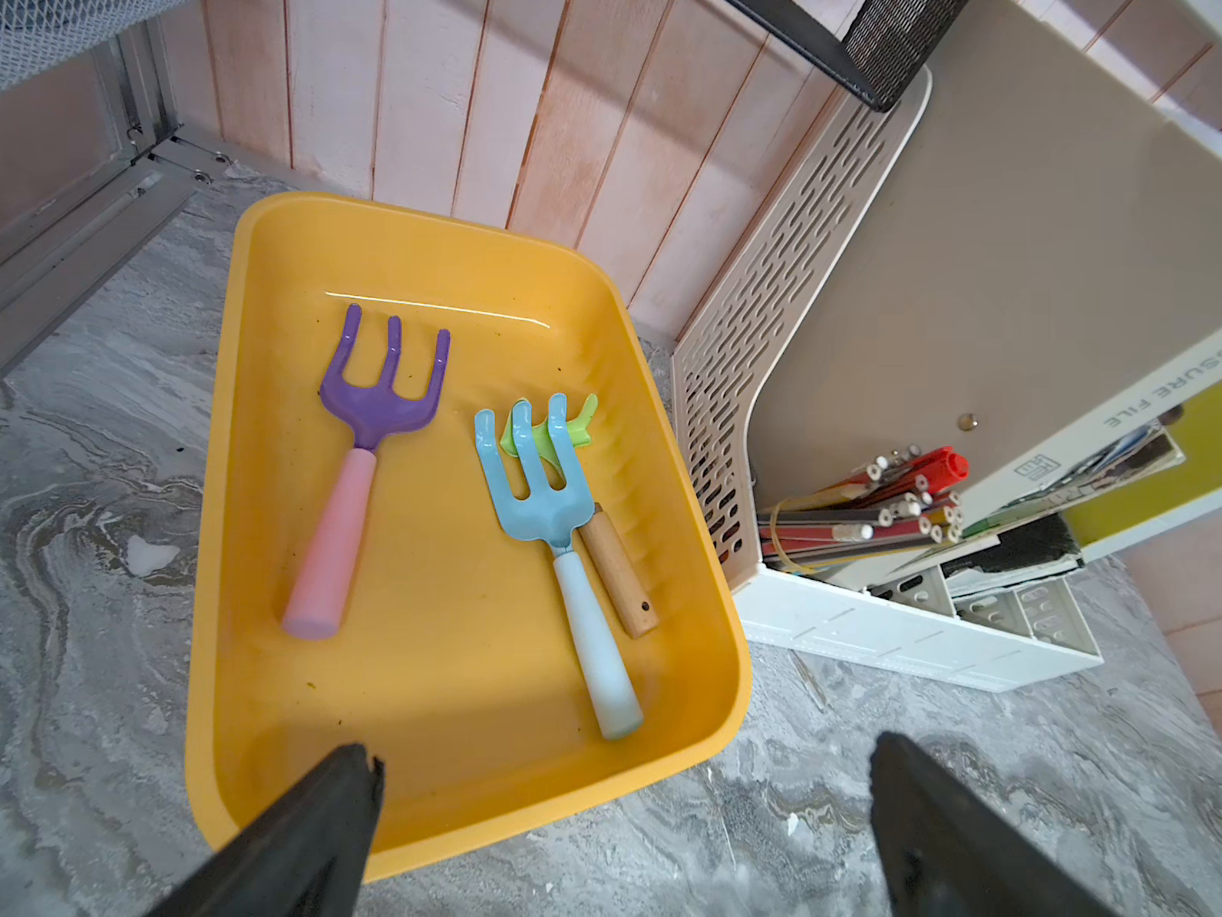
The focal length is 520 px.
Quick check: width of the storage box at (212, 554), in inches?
9.6

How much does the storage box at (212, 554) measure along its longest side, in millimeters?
349

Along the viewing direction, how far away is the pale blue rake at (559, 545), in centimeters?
32.8

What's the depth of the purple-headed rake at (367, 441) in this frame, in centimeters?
31.2

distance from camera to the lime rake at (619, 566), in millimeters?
330

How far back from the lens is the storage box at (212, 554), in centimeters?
20.0

